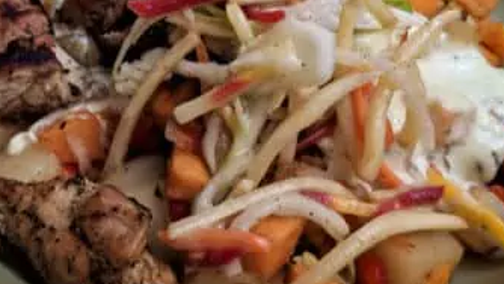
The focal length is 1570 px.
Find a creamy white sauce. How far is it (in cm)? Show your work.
Location: (474, 111)
Edge pixels: (421, 180), (483, 56)
Span in the image = sqrt((483 - 421)^2 + (180 - 56)^2) = 139 px
Actual span: about 3.8 cm
Distance = focal length * actual span / span in the image = 1570 * 3.8 / 139 = 42.9 cm
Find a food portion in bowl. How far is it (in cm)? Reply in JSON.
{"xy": [212, 92], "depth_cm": 40.7}
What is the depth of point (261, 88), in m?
0.407
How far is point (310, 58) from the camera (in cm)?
40.4
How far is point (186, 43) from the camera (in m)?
0.418
